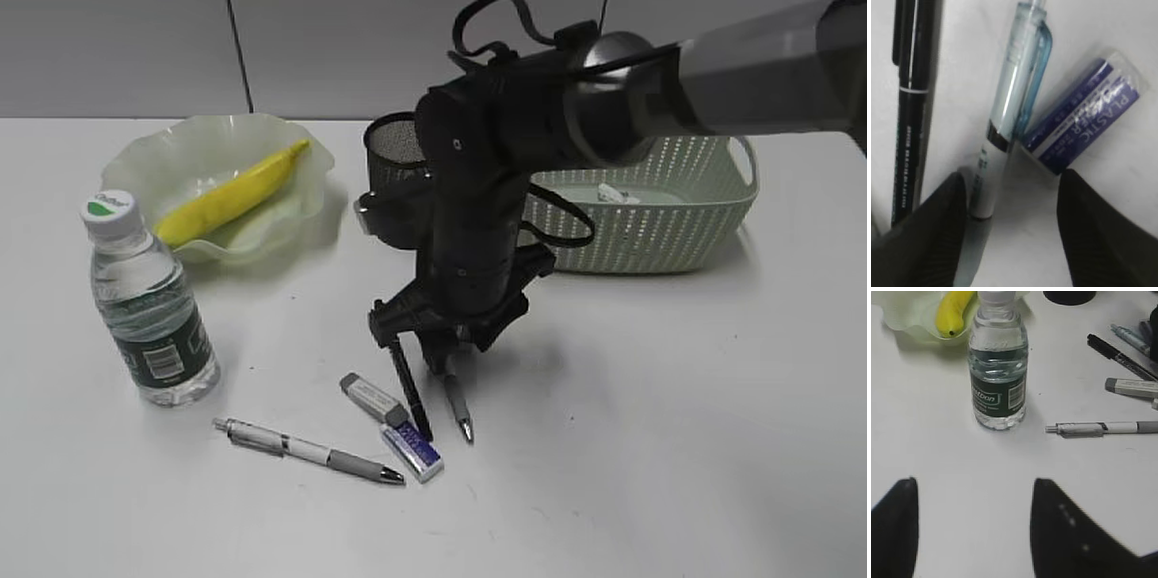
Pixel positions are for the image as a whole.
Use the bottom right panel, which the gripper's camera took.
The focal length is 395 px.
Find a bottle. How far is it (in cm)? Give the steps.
Position in the image: (998, 367)
Endpoints: (968, 350), (1027, 350)
Span in pixels = 1027 − 968 = 59 px
True span ≈ 5.5 cm
Distance from the camera = focal length × true span / span in pixels = 395 × 5.5 / 59 = 36.8 cm
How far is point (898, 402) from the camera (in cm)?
47.3
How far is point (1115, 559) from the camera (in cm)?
7.6
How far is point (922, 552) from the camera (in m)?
0.35
